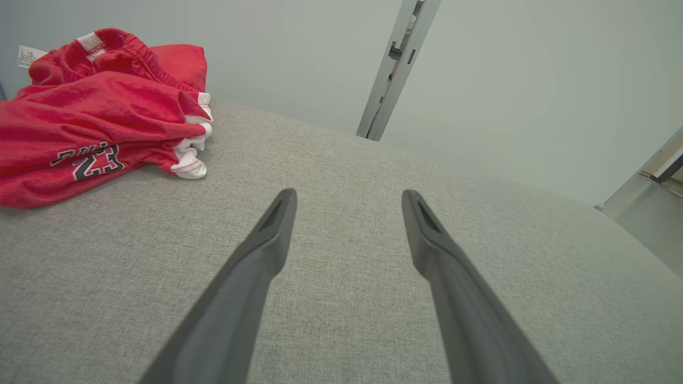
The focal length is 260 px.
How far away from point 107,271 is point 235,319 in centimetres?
17.0

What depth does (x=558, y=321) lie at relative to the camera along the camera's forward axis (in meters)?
0.242

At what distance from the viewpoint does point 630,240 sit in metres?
0.478

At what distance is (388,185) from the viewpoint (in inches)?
13.16

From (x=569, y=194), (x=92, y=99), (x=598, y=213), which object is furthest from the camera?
(x=569, y=194)

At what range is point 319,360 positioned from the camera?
16.5 centimetres

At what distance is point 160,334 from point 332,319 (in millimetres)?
108

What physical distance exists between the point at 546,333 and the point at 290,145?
33.7cm

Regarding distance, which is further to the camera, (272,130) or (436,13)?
(436,13)

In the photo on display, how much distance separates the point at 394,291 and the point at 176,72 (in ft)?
1.145

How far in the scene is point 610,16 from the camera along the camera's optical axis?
0.611 m

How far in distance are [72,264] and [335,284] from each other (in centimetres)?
18.2

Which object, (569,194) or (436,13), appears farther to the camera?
(569,194)

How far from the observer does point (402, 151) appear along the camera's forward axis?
45.9 centimetres

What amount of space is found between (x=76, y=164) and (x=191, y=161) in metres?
0.081

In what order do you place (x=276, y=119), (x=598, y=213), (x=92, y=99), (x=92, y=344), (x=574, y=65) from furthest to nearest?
(x=574, y=65) > (x=598, y=213) > (x=276, y=119) > (x=92, y=99) > (x=92, y=344)

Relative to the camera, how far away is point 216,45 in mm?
614

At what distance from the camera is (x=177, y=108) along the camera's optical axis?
229mm

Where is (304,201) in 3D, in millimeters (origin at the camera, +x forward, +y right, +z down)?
(267, -38, 19)

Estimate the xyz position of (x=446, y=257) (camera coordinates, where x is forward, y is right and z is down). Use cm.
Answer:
(7.3, 3.0, 2.1)

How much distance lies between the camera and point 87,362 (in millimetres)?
131

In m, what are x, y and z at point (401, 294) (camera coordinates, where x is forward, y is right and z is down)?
(0.215, 0.049, 0.093)

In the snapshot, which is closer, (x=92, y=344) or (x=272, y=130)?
(x=92, y=344)
